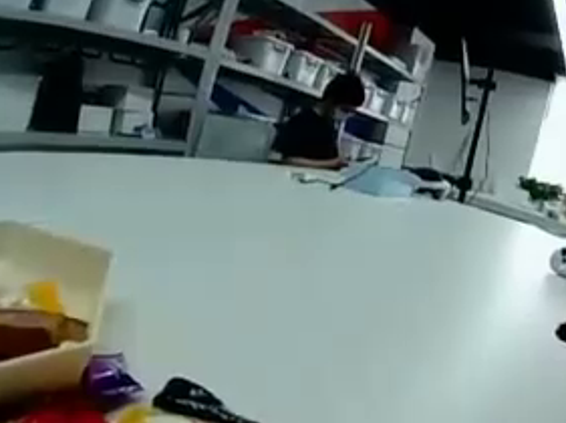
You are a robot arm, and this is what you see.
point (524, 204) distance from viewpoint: 3115 millimeters
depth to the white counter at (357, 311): 325 millimeters
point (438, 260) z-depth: 549 millimeters
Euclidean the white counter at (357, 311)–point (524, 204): 3390 millimeters
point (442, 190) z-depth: 1571 millimeters
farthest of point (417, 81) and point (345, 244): point (417, 81)
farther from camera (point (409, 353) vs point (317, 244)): point (317, 244)
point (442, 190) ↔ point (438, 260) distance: 1109 millimeters
